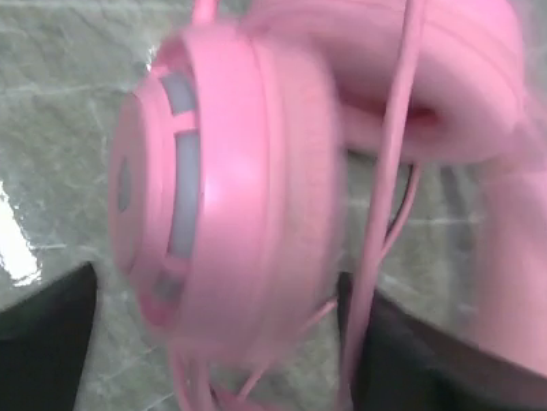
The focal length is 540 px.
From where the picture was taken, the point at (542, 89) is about 282 mm away.
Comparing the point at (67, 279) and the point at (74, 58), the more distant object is the point at (74, 58).
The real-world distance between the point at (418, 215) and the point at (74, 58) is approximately 179 mm.
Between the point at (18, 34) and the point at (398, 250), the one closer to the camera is the point at (18, 34).
